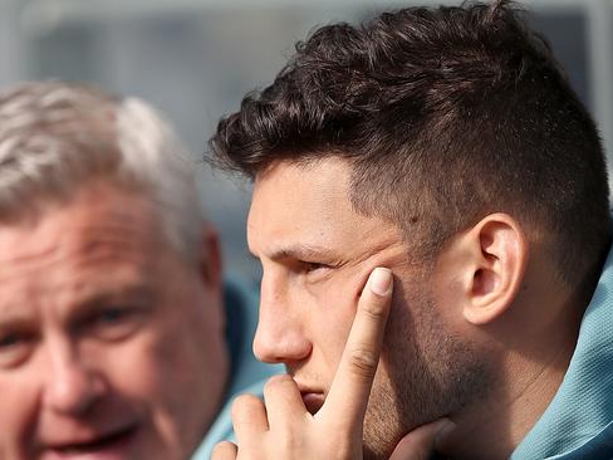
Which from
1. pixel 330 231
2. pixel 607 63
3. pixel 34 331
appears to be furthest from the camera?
pixel 607 63

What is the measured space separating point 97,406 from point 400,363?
203 cm

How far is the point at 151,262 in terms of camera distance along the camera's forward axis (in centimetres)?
644

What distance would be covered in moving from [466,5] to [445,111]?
0.43 m

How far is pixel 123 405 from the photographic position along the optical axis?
619cm

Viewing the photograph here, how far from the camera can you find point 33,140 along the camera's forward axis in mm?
6231

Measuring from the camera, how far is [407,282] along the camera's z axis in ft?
13.5

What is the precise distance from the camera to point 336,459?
421cm

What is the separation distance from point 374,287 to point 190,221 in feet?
8.46

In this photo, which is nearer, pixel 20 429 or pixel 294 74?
pixel 294 74

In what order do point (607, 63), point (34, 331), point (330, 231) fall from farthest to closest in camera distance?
point (607, 63)
point (34, 331)
point (330, 231)

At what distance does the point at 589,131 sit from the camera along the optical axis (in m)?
4.42

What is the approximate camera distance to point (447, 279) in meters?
4.12

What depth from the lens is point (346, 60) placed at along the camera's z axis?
13.9 ft

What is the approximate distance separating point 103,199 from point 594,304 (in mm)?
2424

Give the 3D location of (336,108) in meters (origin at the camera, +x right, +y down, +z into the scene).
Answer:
(0.04, -0.18, 4.13)

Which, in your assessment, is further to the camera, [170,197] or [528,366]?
[170,197]

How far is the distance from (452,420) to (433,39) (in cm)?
59

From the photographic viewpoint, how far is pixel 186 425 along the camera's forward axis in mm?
6358

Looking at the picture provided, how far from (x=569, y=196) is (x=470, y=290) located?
26 cm

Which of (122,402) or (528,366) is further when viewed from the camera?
(122,402)

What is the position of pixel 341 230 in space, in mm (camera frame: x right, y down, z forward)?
(52, 1, 4145)

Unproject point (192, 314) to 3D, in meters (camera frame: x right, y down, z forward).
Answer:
(-0.27, 0.20, 6.49)
